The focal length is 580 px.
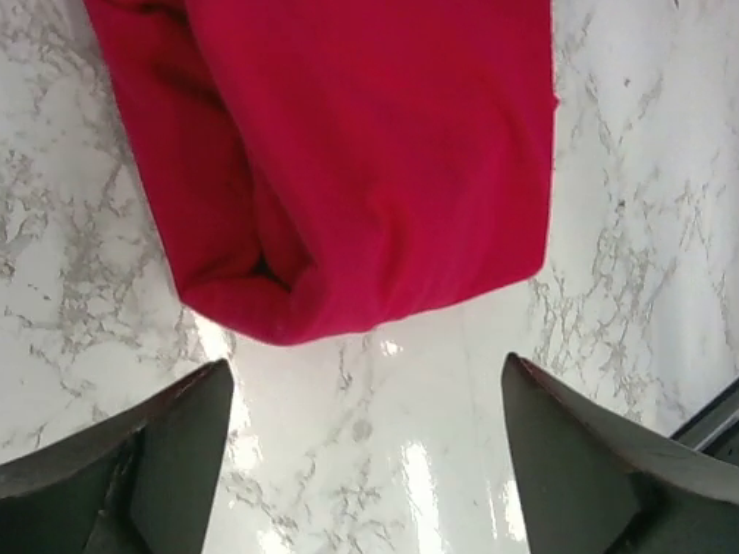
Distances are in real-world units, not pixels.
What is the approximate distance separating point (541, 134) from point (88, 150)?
0.21 m

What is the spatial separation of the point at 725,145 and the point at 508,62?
1.012 ft

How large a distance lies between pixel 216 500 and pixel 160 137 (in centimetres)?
15.9

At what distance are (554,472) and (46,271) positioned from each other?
184mm

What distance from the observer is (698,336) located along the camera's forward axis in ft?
1.66

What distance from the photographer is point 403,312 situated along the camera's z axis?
0.25 meters

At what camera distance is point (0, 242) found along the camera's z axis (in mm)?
195

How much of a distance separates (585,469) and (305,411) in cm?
19.9

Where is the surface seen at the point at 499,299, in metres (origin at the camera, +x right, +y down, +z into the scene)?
(0.078, 0.014, 0.345)

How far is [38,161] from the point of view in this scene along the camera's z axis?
7.81 inches

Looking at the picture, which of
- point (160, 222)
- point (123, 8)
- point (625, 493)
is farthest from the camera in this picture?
point (160, 222)

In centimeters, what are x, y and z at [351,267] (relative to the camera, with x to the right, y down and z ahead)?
(-0.7, -0.3, 21.0)

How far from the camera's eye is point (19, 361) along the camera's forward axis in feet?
0.66

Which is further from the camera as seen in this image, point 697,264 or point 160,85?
point 697,264

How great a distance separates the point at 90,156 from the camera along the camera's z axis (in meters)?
0.21

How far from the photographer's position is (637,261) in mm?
428

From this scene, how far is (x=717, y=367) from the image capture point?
541 mm

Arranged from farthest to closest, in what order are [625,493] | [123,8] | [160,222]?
[160,222], [123,8], [625,493]

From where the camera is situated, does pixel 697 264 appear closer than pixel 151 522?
No

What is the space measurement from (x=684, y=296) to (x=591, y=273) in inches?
5.47

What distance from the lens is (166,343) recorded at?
0.762 ft

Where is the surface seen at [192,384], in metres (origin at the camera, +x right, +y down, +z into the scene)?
(-0.037, 0.023, 0.120)

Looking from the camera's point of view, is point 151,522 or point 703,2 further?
point 703,2
